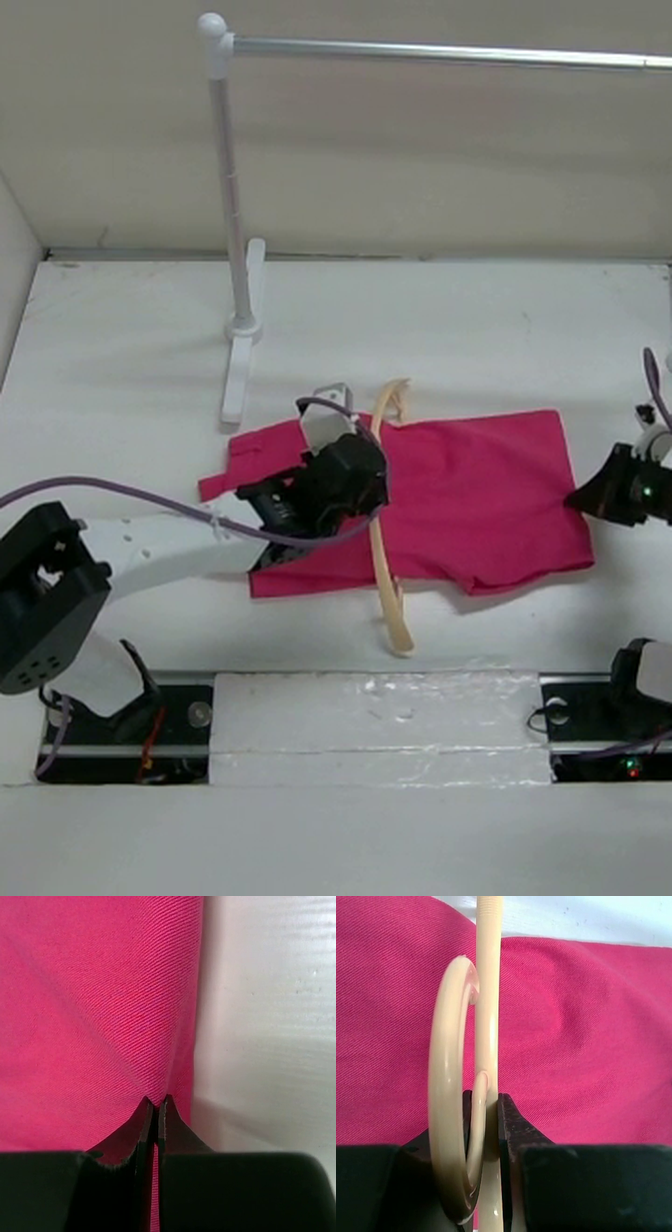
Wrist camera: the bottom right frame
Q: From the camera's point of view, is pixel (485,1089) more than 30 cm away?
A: no
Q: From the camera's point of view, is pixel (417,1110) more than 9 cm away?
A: yes
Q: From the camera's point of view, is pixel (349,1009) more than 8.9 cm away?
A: yes
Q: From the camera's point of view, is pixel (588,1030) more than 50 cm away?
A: no
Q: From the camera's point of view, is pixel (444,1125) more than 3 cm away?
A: yes
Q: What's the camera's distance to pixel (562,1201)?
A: 3.0 cm
